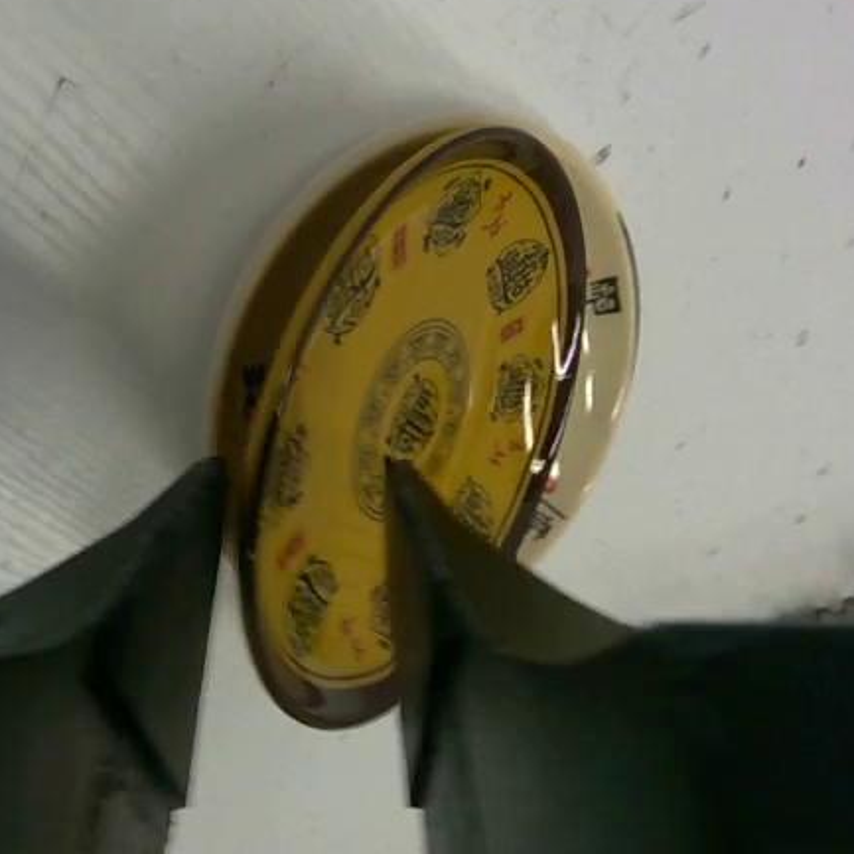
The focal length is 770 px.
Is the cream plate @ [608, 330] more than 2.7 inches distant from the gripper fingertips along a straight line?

Yes

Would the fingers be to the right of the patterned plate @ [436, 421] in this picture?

No

